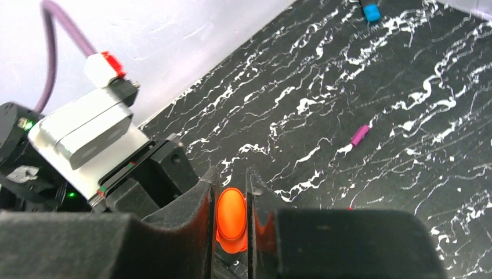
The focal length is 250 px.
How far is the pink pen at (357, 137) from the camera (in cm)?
44.8
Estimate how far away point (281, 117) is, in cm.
52.4
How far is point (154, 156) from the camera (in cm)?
18.5
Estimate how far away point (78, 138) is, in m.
0.130
